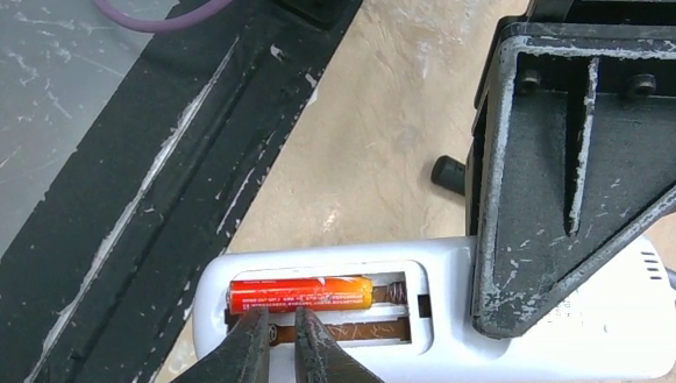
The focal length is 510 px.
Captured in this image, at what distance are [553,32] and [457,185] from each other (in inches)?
7.51

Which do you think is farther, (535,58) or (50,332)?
(50,332)

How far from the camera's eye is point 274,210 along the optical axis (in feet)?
1.027

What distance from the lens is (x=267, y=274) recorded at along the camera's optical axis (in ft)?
0.498

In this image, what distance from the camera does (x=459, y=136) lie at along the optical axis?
0.356 m

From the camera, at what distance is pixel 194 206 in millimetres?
304

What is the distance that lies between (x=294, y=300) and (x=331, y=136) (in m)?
0.203

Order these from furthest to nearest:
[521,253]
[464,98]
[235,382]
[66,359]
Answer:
1. [464,98]
2. [66,359]
3. [521,253]
4. [235,382]

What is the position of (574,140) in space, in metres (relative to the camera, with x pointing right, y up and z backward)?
(0.065, 0.014, -0.148)

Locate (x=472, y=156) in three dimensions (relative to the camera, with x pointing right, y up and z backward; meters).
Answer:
(0.048, 0.012, -0.191)

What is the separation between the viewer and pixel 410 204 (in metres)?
0.335

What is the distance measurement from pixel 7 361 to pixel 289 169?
19.6 centimetres

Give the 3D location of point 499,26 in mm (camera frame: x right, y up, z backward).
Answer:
(49, 50, -163)

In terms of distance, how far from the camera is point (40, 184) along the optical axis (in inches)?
11.17

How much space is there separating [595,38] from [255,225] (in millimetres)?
210

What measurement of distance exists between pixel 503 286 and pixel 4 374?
26.3cm

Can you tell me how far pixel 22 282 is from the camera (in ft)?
0.875

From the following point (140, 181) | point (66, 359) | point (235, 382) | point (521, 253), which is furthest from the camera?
point (140, 181)

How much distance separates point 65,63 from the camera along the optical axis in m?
0.308

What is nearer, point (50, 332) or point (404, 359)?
point (404, 359)

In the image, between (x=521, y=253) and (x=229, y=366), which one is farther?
(x=521, y=253)

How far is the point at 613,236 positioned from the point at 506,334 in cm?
3.8

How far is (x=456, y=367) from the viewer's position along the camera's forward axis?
142 mm
